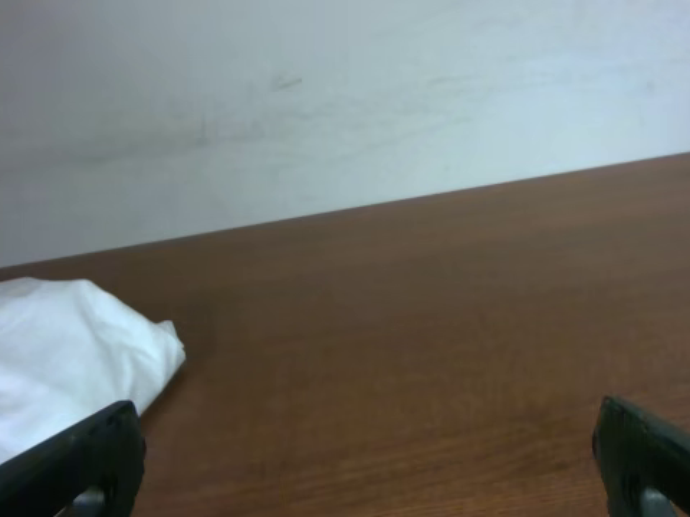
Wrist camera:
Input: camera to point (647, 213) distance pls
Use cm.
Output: Roughly 49 centimetres
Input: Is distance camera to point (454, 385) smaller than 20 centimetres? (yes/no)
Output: No
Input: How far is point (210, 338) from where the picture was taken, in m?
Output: Roughly 0.42 metres
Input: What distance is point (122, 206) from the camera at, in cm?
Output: Roughly 62 centimetres
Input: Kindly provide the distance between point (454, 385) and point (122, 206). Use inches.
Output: Roughly 19 inches
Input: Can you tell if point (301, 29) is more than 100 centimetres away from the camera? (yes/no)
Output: No
